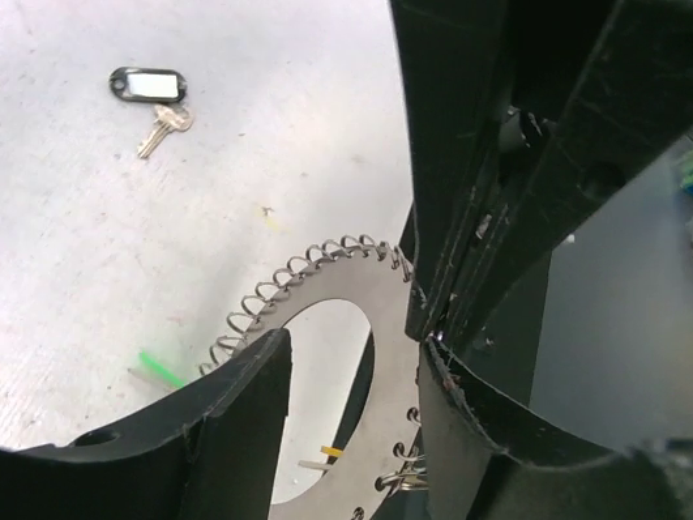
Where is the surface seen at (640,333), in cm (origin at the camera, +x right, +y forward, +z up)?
(31.4, 52.8, -7.9)

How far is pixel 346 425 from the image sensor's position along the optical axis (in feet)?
1.138

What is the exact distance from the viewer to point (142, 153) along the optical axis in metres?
0.346

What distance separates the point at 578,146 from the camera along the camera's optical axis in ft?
0.313

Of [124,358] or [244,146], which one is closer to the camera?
[124,358]

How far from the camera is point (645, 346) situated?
0.526 meters

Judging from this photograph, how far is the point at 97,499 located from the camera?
0.159 feet

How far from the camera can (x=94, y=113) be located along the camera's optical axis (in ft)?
1.120

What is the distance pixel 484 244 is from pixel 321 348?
0.794 ft

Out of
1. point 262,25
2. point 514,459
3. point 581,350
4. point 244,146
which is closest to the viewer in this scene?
point 514,459

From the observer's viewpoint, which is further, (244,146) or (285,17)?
(285,17)

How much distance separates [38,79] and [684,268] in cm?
67.9

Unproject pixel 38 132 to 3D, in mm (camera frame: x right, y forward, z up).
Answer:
(-187, 321, 77)

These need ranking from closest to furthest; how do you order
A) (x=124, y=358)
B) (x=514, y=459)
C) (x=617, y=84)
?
(x=514, y=459) → (x=617, y=84) → (x=124, y=358)

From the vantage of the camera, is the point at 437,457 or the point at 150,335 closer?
the point at 437,457

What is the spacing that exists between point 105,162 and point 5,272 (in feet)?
0.292

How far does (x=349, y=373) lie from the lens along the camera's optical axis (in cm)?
36.0

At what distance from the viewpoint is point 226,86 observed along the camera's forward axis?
0.395m

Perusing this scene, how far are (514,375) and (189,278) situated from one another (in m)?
0.276

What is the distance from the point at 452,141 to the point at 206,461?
78 millimetres

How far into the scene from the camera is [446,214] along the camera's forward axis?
0.128m

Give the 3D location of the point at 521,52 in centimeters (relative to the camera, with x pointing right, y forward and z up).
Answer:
(3.4, 10.0, 4.0)

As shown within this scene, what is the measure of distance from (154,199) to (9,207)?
7.9 cm
